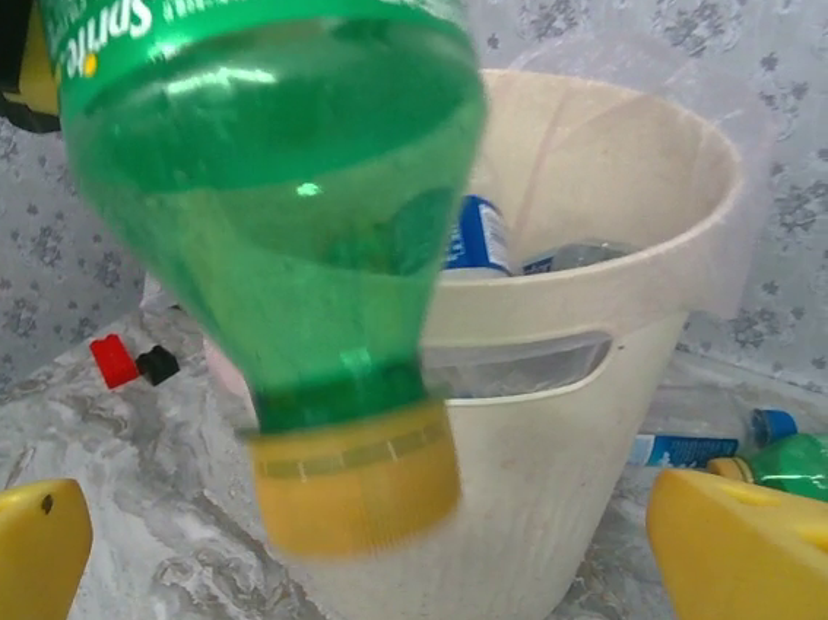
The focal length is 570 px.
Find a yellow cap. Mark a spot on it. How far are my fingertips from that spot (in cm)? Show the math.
Where the fingertips would meet: at (369, 503), depth ~ 9.3 cm
Yellow cap: at (346, 490), depth ~ 7.6 cm
Ahead = object depth - fingertip depth = 7.6 - 9.3 = -1.7 cm
Right of the fingertips ~ -0.3 cm
Down from the fingertips ~ -0.8 cm
Straight-line distance = sqrt(ahead**2 + right**2 + down**2) = sqrt((-1.7)**2 + (-0.3)**2 + (-0.8)**2) = 1.9 cm
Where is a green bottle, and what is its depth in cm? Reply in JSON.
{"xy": [275, 108], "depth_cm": 6.7}
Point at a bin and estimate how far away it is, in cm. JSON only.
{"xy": [641, 174], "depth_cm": 32.2}
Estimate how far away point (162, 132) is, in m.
0.069
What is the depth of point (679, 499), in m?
0.085
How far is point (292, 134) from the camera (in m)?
0.069
